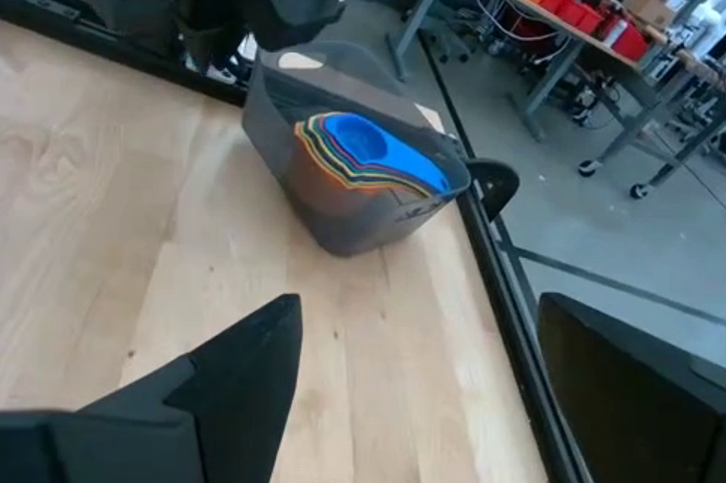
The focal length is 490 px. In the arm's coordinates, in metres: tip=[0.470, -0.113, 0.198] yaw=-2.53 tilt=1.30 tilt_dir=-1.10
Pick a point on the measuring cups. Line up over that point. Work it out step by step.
Measuring cups: pixel (380, 152)
Spot straight below the gripper: below the picture
Offset right in the picture ~ 0.046 m
Offset up in the picture ~ 0.277 m
Picture right, in the arm's axes = (cos(yaw), sin(yaw)) = (cos(-2.53), sin(-2.53)) = (-0.819, -0.574)
Picture up, in the arm's axes = (-sin(yaw), cos(yaw)) = (0.574, -0.819)
Move = offset right * picture right + offset up * picture up = 0.046 * (-0.819, -0.574) + 0.277 * (0.574, -0.819) = (0.121, -0.253) m
New position = tip + move = (0.470, -0.113) + (0.121, -0.253) = (0.591, -0.366) m
Length of the move = sqrt(0.121**2 + (-0.253)**2) = 0.280 m
Lined up already (within 0.02 m)? 0.280 >= 0.02, so no
